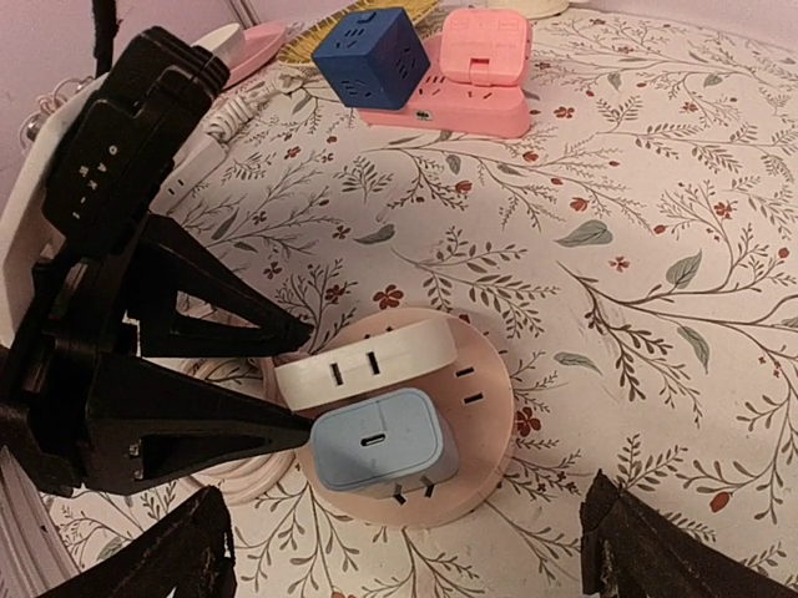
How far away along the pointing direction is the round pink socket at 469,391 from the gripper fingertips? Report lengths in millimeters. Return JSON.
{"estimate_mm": 72}

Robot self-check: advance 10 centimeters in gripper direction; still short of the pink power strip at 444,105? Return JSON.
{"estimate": true}

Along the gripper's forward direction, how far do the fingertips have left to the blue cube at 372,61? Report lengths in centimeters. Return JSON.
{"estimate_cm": 23.9}

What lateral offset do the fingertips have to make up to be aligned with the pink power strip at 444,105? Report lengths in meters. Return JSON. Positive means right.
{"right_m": 0.032}

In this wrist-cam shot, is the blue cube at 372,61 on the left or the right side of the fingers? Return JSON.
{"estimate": "left"}

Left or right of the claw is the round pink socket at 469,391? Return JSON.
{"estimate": "right"}

